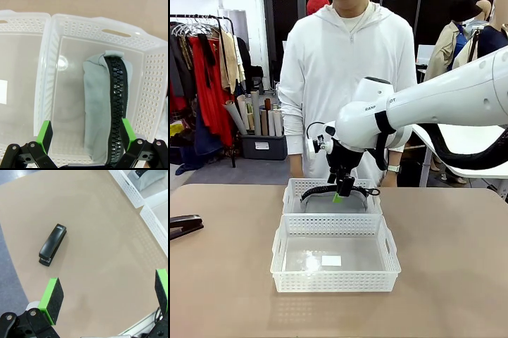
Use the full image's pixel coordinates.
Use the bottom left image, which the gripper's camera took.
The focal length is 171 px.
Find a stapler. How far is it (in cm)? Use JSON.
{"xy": [52, 244], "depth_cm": 43.4}
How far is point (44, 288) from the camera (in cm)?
43.6
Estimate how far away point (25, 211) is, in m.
0.52
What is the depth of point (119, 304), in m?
0.45
